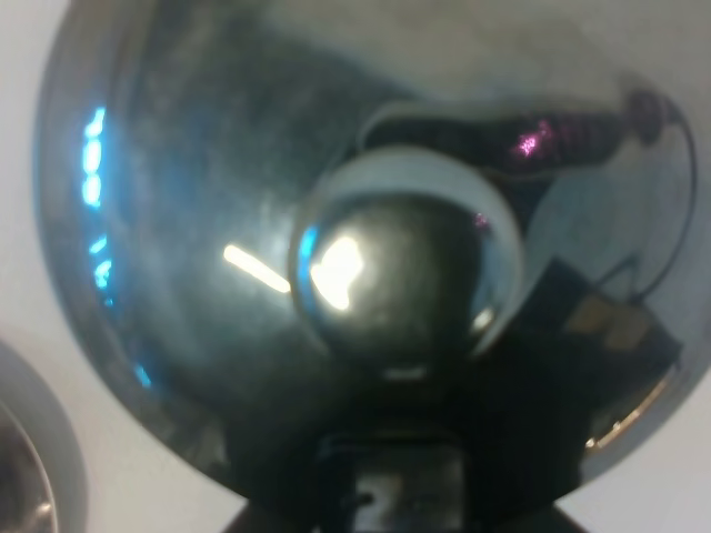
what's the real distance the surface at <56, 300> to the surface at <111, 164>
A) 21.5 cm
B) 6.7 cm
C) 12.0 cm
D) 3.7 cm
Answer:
D) 3.7 cm
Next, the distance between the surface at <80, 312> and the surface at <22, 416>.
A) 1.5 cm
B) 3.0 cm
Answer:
B) 3.0 cm
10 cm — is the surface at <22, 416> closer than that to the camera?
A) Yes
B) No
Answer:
B) No
